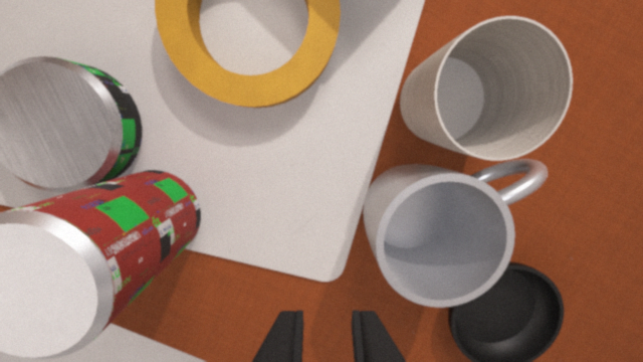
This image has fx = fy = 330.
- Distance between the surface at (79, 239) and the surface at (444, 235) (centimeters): 22.3
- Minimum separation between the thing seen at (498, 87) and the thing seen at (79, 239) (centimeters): 16.0
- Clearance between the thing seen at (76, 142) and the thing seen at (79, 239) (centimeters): 0.4
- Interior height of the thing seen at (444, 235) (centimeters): 7.0
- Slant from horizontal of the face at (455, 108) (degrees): 0
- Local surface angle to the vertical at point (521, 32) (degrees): 2
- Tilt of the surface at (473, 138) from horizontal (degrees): 86
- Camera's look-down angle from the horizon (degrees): 80
